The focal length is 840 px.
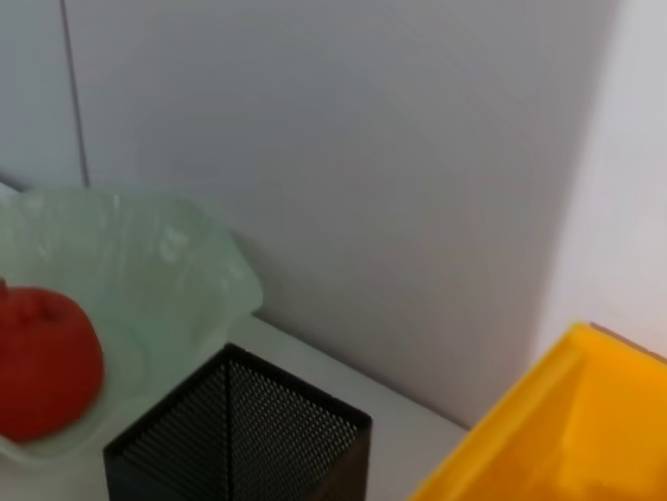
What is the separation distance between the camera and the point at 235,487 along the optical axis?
38.4 centimetres

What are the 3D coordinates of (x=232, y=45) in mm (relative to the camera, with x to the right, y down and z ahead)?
(-54, -109, 449)

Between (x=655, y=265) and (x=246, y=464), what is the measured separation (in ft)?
0.641

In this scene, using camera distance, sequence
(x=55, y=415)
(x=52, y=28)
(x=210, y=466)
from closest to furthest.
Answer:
1. (x=210, y=466)
2. (x=55, y=415)
3. (x=52, y=28)

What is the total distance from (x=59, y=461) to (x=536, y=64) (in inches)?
11.80

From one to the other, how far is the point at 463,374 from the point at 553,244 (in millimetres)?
103

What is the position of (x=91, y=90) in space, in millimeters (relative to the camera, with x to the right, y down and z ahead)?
(-153, -101, 538)

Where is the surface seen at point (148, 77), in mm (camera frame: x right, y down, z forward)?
(-109, -102, 500)

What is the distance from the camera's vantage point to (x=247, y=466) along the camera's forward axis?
0.373 meters

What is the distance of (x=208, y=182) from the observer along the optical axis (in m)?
0.511

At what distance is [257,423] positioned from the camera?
1.169 ft

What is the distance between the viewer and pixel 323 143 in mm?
442

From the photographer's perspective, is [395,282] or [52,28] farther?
[52,28]

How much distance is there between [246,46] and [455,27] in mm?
126

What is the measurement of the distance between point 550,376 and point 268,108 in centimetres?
21.2

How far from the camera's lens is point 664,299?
0.363 metres

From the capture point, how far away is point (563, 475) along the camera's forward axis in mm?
383

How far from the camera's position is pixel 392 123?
40.9 cm

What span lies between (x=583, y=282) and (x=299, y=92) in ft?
0.561

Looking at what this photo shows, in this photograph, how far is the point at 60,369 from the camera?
0.428 meters

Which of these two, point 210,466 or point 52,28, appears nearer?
point 210,466

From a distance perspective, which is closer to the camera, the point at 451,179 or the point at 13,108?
the point at 451,179

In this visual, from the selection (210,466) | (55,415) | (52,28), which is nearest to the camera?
(210,466)
